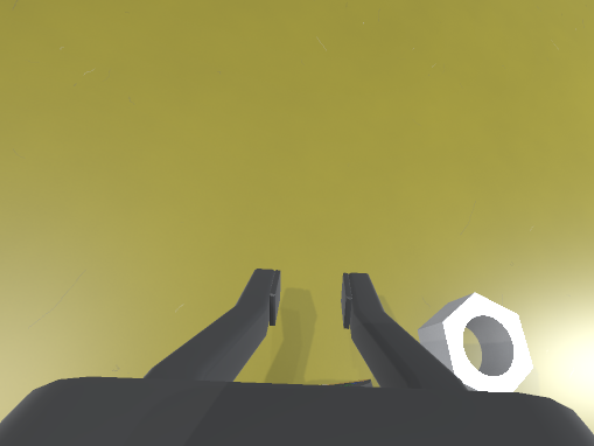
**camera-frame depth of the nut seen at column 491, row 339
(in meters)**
0.169 meters

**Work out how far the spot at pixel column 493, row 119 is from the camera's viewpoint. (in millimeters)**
240 millimeters

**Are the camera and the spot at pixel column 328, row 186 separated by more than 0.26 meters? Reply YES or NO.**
NO

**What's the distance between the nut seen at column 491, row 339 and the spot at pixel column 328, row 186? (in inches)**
4.0 inches

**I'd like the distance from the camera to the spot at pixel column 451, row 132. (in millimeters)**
227 millimeters

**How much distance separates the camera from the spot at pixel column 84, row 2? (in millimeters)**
201 millimeters

